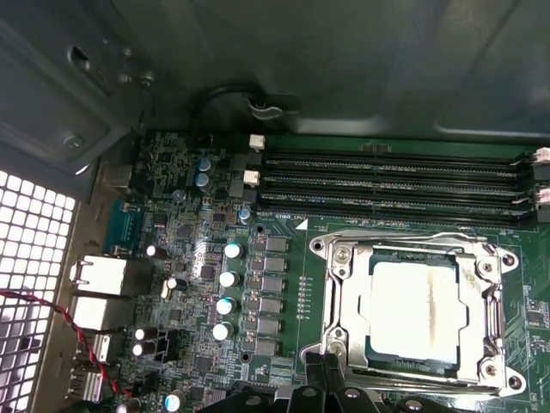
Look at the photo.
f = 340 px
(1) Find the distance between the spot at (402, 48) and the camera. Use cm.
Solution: 12.5
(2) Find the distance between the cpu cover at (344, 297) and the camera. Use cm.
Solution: 16.7
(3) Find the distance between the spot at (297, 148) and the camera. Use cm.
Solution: 18.9
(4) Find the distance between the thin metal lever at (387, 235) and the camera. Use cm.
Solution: 17.2
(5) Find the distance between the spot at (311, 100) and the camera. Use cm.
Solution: 16.2
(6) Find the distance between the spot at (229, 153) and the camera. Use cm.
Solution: 19.0
